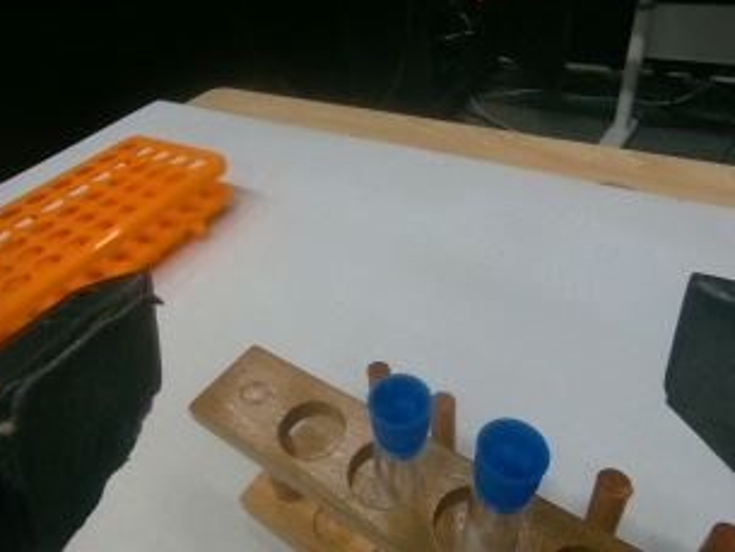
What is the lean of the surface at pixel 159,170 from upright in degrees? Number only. 87
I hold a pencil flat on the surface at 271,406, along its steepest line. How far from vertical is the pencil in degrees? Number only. 89
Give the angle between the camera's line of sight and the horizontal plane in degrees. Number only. 41
